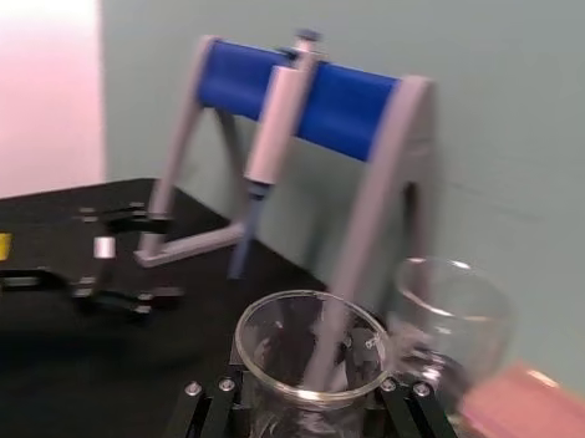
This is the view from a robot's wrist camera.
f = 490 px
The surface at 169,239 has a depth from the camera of 670 millimeters.
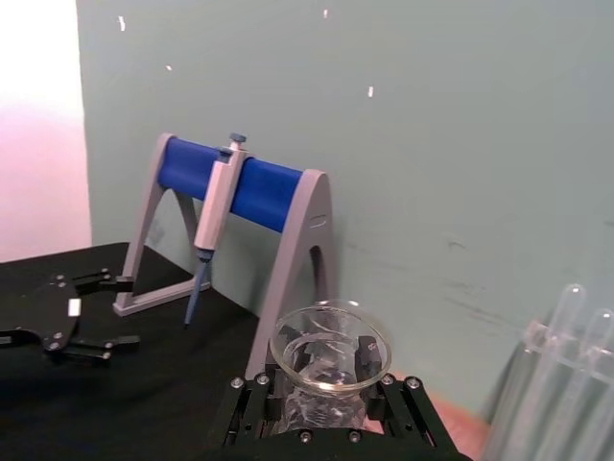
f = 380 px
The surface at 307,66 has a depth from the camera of 476 millimeters.
